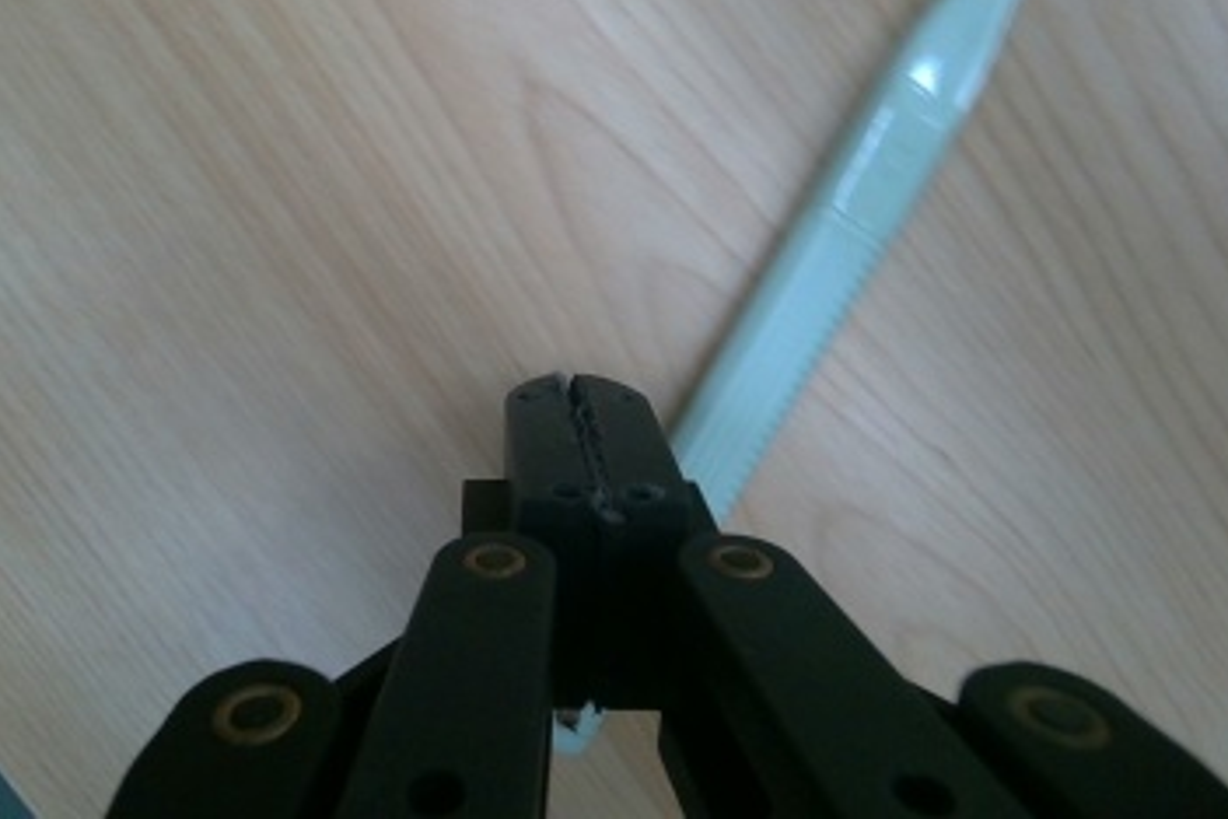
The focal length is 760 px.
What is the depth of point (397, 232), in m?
0.133
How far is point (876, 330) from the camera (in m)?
0.134
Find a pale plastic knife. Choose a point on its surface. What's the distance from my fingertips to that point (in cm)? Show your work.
Where the fingertips would meet: at (569, 442), depth ~ 11.2 cm
Pale plastic knife: at (834, 208), depth ~ 12.7 cm
Ahead = object depth - fingertip depth = 12.7 - 11.2 = 1.5 cm
Right of the fingertips ~ 4.6 cm
Down from the fingertips ~ -3.8 cm
Distance = sqrt(ahead**2 + right**2 + down**2) = sqrt(1.5**2 + 4.6**2 + (-3.8)**2) = 6.2 cm
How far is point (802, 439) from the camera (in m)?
0.137
